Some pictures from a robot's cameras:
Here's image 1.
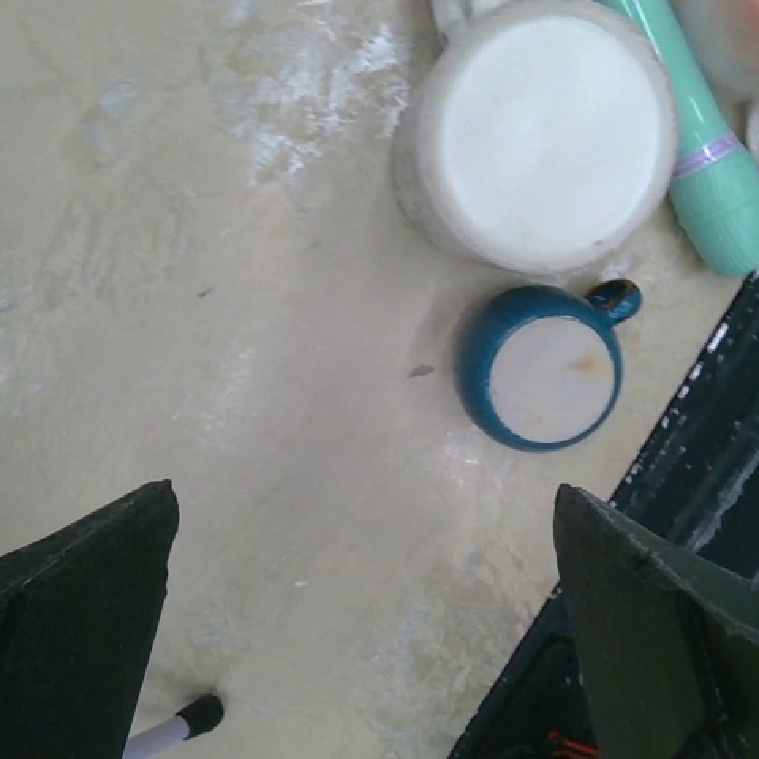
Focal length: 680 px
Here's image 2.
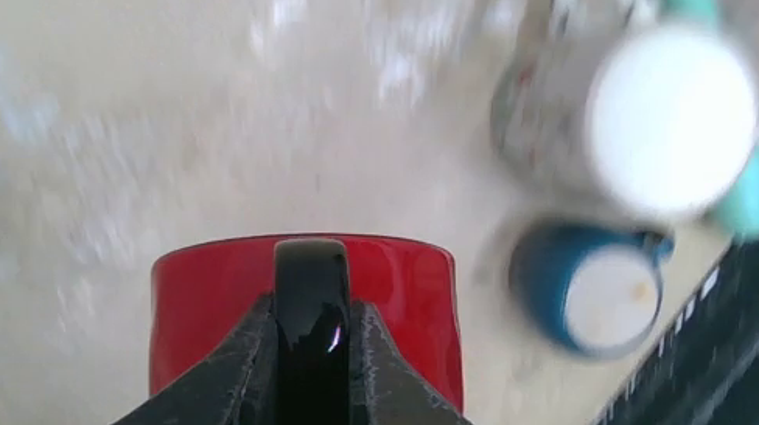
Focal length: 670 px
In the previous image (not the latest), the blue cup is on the right.
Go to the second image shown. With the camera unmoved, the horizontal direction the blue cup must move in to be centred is left.
